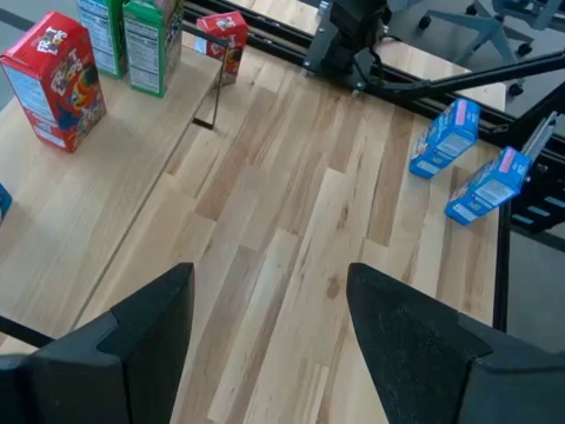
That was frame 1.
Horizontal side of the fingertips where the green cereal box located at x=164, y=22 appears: left
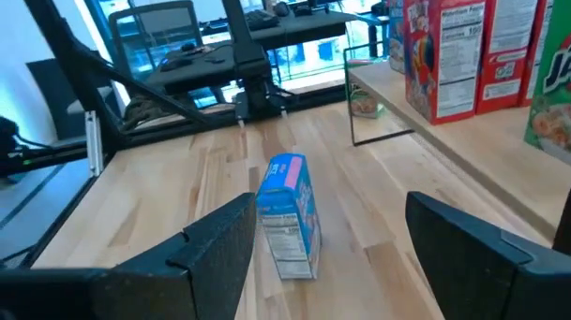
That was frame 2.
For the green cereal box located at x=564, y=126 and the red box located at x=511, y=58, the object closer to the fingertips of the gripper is the green cereal box.
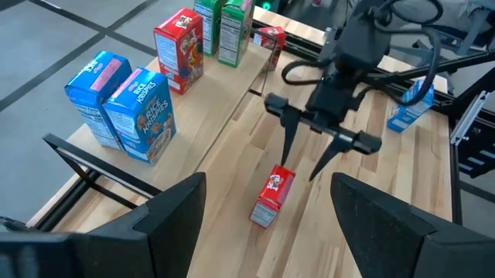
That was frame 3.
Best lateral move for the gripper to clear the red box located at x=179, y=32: right.
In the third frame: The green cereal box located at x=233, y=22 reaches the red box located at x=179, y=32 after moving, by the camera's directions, 7.4 cm left, 4.6 cm down and 7.0 cm back.
